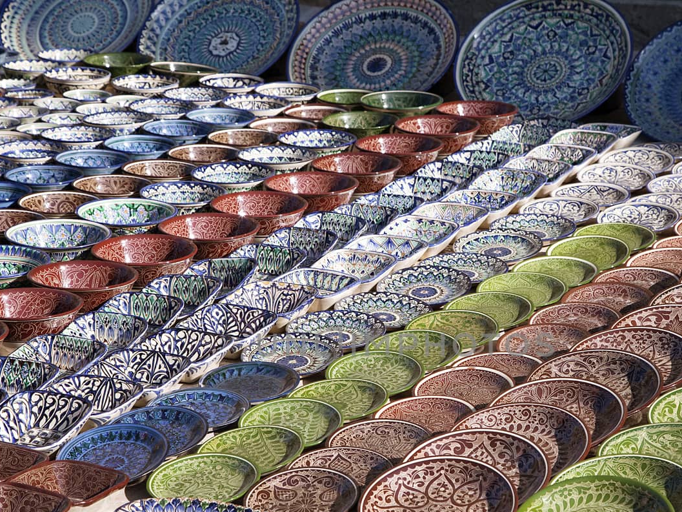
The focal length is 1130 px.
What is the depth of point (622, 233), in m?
4.645
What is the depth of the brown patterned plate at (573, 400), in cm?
330.1
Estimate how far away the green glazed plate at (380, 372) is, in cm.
357.6
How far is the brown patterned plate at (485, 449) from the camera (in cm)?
301.4
